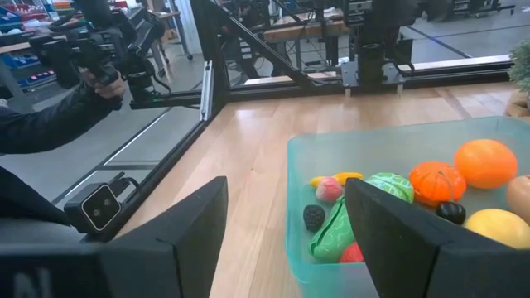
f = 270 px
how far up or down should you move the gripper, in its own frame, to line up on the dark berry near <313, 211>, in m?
down by 0.107
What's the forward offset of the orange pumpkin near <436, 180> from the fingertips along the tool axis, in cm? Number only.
14.7
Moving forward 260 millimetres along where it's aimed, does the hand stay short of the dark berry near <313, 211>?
no
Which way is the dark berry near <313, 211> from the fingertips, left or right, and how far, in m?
right by 0.041
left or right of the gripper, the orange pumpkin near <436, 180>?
right
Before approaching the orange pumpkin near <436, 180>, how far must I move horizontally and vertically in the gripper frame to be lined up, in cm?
right by 16.6 / down by 7.3
